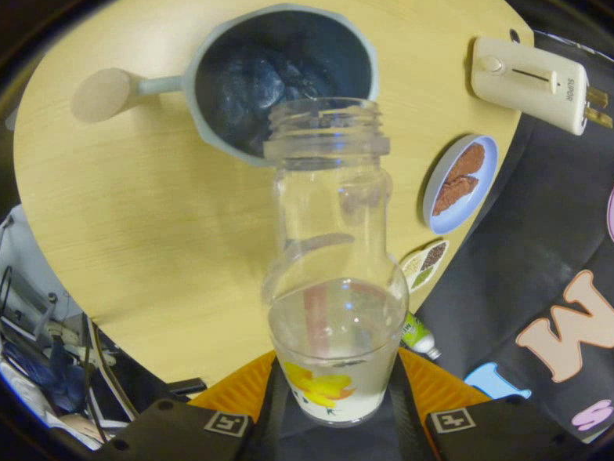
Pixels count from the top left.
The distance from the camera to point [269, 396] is 88 mm.
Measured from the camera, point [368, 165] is 77 mm away.
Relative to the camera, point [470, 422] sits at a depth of 47 mm.
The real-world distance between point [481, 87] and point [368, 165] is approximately 337 mm.
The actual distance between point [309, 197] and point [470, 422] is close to 103 mm.
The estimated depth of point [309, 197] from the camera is 79 mm.
